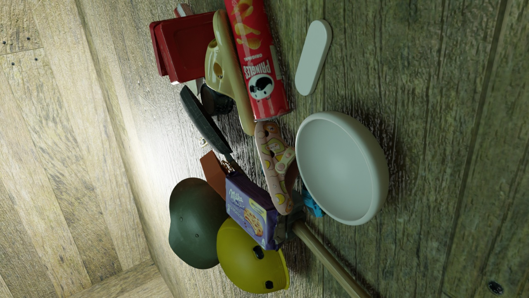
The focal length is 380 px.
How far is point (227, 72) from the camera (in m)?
0.71
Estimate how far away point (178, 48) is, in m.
0.73
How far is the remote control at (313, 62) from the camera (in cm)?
60.5
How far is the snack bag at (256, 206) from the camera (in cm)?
81.2
